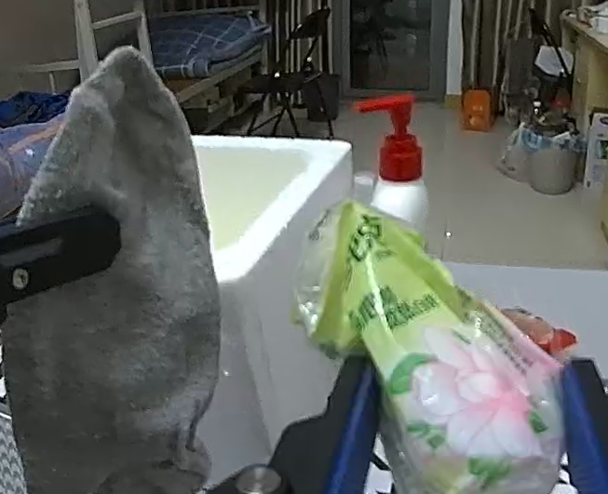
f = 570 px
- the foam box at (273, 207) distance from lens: 29.6 centimetres.
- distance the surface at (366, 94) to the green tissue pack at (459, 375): 407.2 centimetres.
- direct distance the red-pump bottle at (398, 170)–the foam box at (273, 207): 9.5 centimetres.
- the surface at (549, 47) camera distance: 278.4 centimetres.
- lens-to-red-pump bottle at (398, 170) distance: 34.8 centimetres.
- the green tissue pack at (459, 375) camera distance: 9.9 centimetres.
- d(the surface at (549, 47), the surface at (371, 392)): 318.0 centimetres.
